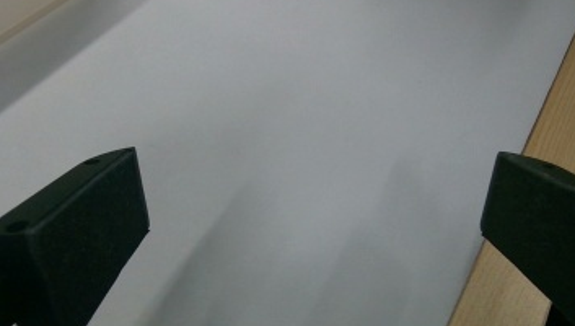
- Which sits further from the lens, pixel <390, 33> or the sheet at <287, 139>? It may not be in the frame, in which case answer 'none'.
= pixel <390, 33>
